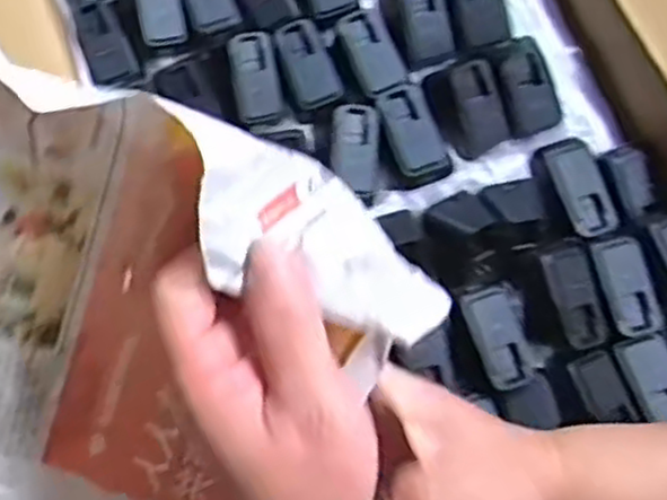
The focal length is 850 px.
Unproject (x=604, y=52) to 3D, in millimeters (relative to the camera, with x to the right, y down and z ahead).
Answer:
(190, -141, 611)

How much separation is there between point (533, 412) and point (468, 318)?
74 mm

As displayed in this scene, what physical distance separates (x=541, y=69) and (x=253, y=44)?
20.0cm

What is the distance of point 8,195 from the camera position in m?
0.314

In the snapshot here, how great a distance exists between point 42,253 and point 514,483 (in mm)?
208

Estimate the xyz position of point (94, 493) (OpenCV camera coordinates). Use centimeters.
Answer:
(-11.1, 11.1, 39.5)

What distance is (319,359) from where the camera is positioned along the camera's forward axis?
27.1cm

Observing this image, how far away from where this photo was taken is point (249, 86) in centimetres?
59.6

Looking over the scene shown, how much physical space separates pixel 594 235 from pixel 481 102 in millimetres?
117

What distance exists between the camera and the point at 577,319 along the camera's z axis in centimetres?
58.1

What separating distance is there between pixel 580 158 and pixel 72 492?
1.315 feet

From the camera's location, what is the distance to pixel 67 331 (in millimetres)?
353

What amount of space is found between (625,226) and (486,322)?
121 mm

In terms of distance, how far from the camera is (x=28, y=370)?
35.9 centimetres

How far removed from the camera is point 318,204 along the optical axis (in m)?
0.291

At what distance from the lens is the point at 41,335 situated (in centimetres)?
35.1

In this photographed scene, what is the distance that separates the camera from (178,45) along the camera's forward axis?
2.000ft

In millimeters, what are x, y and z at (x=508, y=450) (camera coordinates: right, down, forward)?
(69, 79, 363)

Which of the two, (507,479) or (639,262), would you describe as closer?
(507,479)

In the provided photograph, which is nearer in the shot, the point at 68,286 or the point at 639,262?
the point at 68,286
